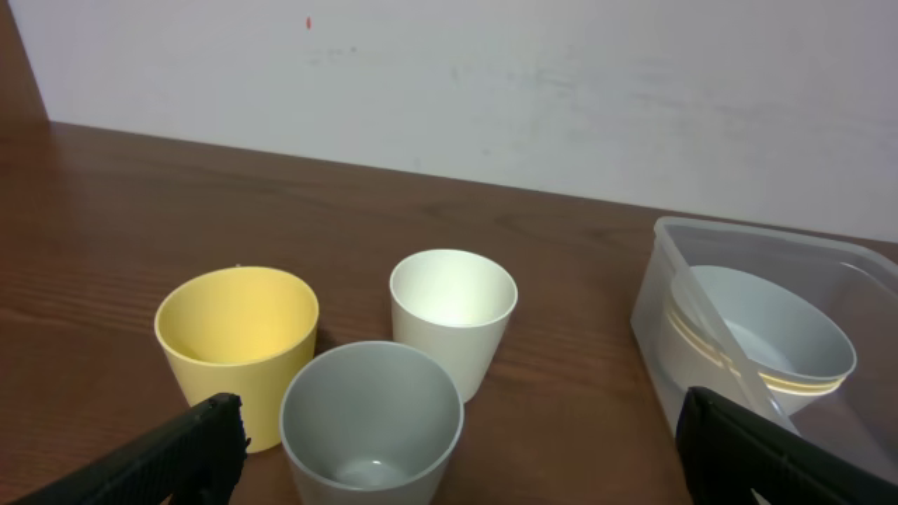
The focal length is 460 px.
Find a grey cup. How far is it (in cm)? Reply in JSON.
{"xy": [373, 418], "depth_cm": 24.4}
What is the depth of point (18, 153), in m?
0.517
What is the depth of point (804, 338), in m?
0.334
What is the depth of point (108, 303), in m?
0.337
